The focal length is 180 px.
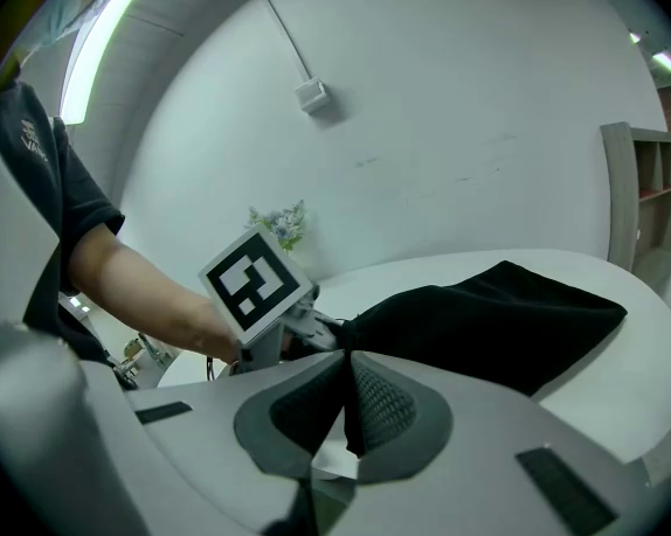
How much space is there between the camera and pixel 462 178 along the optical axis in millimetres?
402

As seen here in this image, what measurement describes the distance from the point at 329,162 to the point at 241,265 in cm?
51.6

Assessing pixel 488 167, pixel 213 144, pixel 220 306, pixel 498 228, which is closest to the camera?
pixel 220 306

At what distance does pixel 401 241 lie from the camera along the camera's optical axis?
53.3 cm

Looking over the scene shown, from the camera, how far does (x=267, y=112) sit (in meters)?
0.496

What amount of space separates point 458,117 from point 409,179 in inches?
9.53

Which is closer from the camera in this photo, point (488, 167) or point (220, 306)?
point (220, 306)

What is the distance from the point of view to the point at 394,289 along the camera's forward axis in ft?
1.330

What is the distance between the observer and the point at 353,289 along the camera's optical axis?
19.48 inches

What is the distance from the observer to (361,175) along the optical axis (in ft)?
1.630

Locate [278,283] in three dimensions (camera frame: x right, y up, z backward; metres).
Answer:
(-0.039, -0.011, -0.119)

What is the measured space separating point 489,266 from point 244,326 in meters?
0.446

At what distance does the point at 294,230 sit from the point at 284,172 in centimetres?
22.1

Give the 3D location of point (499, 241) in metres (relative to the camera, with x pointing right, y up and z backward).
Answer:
(0.509, 0.081, -0.421)

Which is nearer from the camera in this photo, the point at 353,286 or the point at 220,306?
the point at 220,306

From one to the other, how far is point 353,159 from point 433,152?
0.772 ft

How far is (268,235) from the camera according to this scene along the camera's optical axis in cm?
12.5

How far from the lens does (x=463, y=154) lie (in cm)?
37.5

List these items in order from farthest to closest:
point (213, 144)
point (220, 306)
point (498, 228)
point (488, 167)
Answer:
point (213, 144), point (498, 228), point (488, 167), point (220, 306)

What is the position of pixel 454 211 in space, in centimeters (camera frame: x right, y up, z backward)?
(34.9, 16.5, -44.5)

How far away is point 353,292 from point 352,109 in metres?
0.548

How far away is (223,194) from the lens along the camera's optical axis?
688 mm
